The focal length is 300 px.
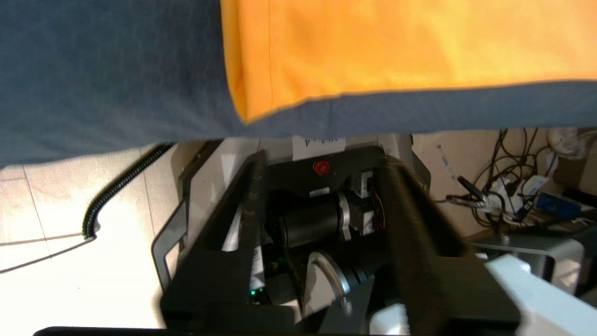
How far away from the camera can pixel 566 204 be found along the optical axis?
1.199m

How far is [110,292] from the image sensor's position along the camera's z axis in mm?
708

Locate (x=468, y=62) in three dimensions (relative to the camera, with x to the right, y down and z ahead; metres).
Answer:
(0.092, -0.061, 0.165)

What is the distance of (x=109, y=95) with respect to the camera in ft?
0.404

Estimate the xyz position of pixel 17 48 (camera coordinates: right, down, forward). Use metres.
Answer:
(-0.094, -0.042, 0.100)

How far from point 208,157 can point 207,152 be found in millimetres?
12

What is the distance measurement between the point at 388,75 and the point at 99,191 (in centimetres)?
66.6

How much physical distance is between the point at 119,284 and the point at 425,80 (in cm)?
79.7

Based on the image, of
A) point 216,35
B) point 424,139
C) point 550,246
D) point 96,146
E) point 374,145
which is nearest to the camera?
point 216,35

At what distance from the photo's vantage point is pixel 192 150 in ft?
2.202

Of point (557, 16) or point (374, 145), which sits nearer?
point (557, 16)

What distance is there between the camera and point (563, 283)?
350mm

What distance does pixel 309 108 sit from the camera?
0.170m

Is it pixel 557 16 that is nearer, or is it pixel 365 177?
pixel 557 16

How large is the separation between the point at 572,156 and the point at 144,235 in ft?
4.967

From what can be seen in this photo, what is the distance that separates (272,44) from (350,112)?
8.1 centimetres

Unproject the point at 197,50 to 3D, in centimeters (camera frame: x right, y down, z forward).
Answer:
(-4.2, -5.0, 12.3)

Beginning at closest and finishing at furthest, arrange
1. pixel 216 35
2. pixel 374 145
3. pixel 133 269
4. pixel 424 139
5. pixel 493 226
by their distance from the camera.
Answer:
pixel 216 35 < pixel 374 145 < pixel 133 269 < pixel 424 139 < pixel 493 226

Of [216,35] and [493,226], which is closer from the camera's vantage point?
[216,35]

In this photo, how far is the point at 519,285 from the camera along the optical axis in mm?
296

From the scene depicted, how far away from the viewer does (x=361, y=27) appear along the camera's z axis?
0.131 metres

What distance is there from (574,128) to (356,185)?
1037 millimetres

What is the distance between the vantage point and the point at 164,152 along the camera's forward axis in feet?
2.147
